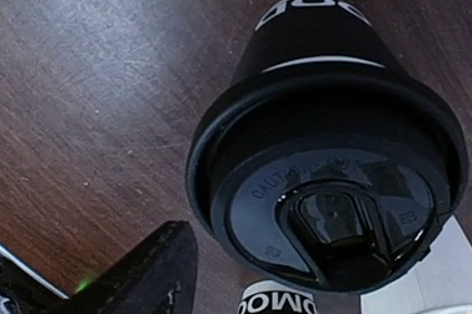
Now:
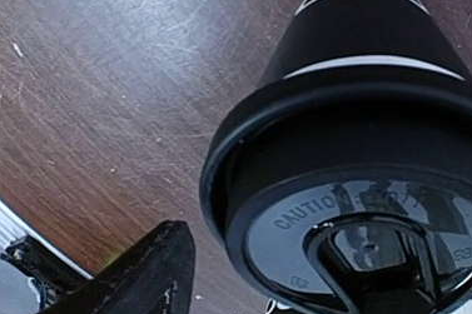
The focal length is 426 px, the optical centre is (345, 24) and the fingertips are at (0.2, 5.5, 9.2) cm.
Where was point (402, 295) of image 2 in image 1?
[362, 262]
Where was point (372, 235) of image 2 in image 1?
[331, 202]
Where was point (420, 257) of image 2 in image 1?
[373, 223]
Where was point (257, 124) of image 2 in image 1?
[230, 112]
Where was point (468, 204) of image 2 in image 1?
[409, 171]
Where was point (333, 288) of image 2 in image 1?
[302, 255]
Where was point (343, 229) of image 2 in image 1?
[307, 197]
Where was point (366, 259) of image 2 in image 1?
[327, 228]
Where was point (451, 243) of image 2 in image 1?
[397, 206]
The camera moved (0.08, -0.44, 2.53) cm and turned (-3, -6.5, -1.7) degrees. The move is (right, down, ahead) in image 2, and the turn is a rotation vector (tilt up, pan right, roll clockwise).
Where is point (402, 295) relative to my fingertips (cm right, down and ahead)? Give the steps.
In image 1: (362, 262)
Lens distortion: too large to triangulate
Estimated depth ≈ 9.7 cm
Right of the camera ≈ 1.5 cm
Down from the camera ≈ 7.2 cm
Offset = (right, down, depth) − fingertips = (1.5, 7.2, 9.7) − (0.2, 5.5, 9.2) = (1.3, 1.7, 0.5) cm
Would the fingertips close on that exact spot? no
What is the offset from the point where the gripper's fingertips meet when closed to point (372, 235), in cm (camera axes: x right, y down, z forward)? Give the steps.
In image 1: (331, 202)
Lens distortion: too large to triangulate
Estimated depth ≈ 8.8 cm
Right of the camera ≈ 0.6 cm
Down from the camera ≈ 4.8 cm
Offset = (right, down, depth) − fingertips = (0.6, 4.8, 8.8) − (0.2, 5.5, 9.2) = (0.4, -0.7, -0.4) cm
Would the fingertips close on that exact spot? yes
